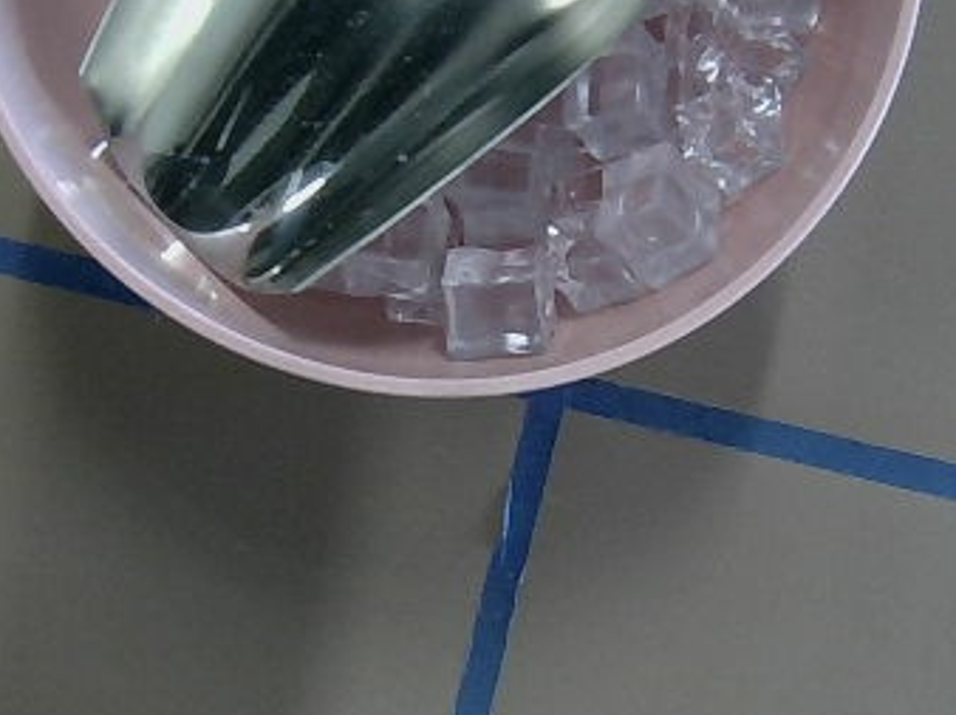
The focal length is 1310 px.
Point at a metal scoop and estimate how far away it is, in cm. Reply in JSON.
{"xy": [391, 1], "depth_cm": 28.4}
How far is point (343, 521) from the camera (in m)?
0.36
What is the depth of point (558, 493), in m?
0.36
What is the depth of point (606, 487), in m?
0.36
